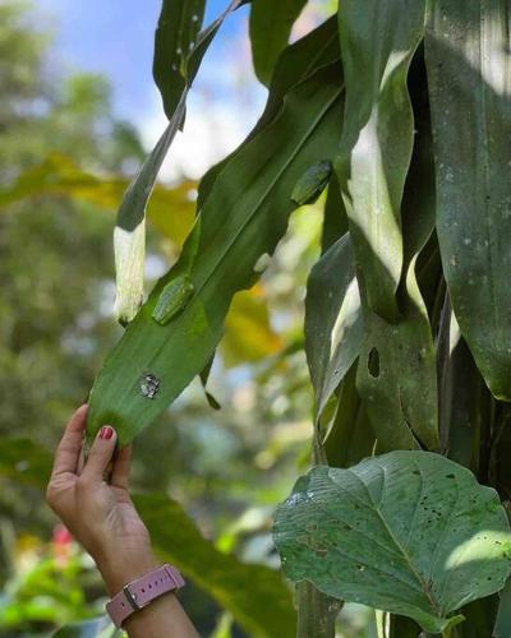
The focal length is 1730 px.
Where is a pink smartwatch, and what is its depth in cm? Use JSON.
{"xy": [143, 592], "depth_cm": 146.1}
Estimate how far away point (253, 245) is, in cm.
155.6
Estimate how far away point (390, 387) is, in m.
1.415
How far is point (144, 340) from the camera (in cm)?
148.9
